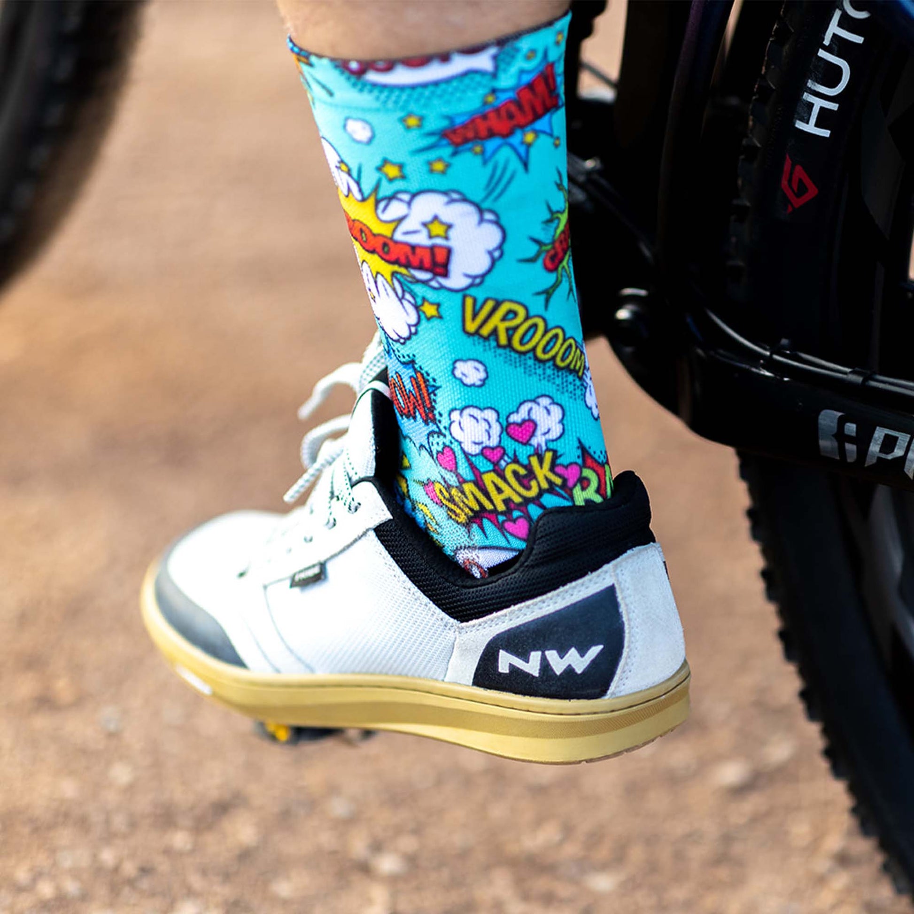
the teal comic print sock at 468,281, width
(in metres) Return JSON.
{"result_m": 0.094}
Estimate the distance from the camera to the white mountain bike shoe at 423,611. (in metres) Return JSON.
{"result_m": 0.817}
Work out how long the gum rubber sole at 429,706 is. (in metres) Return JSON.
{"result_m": 0.274}
